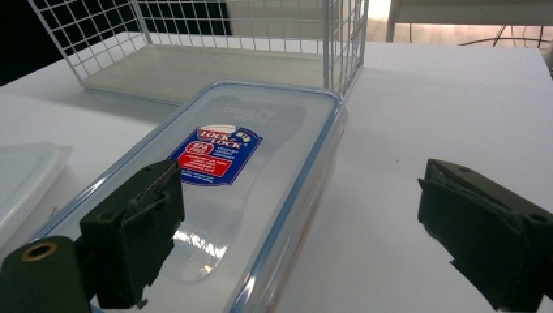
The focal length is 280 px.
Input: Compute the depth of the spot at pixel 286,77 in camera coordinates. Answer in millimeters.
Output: About 358 millimeters.
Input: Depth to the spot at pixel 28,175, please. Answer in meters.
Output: 0.296 meters, roughly.
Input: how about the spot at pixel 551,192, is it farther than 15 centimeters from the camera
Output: yes
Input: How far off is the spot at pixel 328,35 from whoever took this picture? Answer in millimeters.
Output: It's 259 millimeters away.
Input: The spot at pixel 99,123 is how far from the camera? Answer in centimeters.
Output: Its depth is about 35.9 centimeters.
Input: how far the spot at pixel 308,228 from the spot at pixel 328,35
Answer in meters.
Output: It comes to 0.173 meters.
